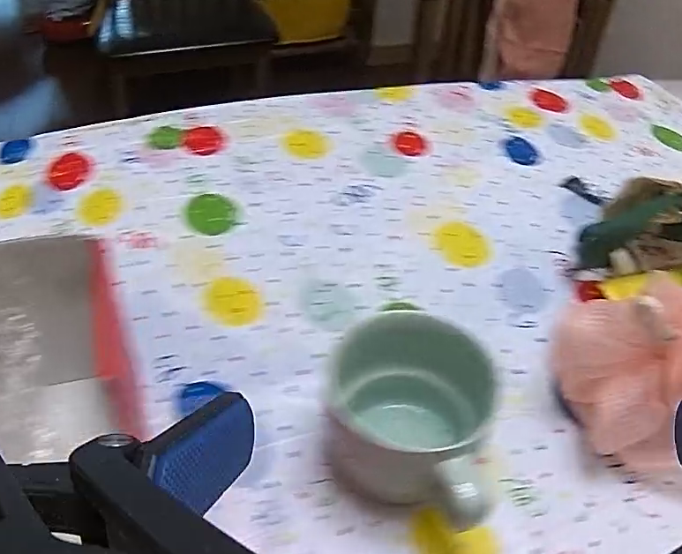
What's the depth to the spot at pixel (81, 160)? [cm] 54.1 cm
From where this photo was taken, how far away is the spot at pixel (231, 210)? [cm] 50.7 cm
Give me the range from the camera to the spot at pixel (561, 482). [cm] 34.9 cm
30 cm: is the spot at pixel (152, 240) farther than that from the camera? yes
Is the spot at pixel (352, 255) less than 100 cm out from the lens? yes
